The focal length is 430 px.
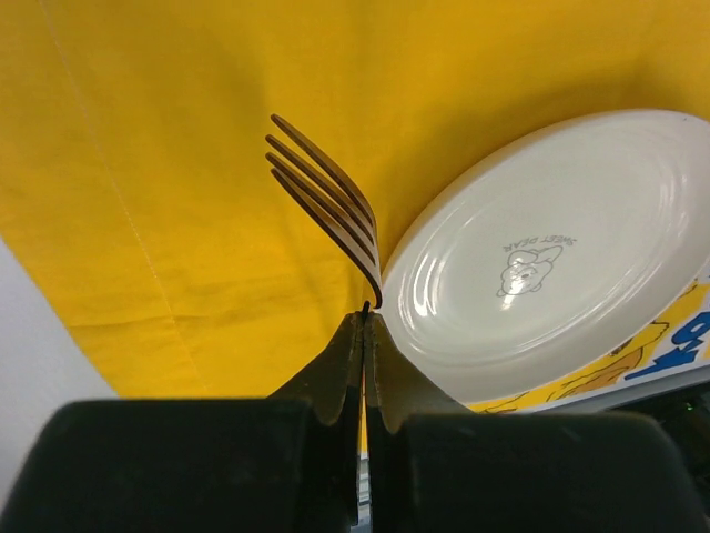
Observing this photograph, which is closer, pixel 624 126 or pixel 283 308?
pixel 624 126

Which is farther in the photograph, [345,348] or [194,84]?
[194,84]

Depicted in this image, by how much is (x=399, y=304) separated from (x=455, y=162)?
3.01 inches

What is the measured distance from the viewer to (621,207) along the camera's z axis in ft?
0.74

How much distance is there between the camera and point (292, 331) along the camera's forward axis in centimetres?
22.9

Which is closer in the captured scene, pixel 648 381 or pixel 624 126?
pixel 624 126

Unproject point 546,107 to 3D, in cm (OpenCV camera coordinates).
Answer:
(7.5, -6.5, 17.5)

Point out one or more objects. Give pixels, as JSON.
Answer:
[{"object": "dark metal fork", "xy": [328, 202]}]

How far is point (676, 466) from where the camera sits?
0.102 ft

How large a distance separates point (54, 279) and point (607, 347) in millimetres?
312

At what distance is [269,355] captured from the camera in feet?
0.78

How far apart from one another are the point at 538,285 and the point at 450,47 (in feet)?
0.51

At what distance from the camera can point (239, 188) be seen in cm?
16.5

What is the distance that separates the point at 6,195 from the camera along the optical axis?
14.5 centimetres

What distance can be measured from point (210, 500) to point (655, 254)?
28.8 cm

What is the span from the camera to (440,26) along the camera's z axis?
0.14 metres

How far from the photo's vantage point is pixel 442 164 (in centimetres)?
18.1

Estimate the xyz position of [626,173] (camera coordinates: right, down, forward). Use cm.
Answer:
(12.8, -4.5, 20.6)
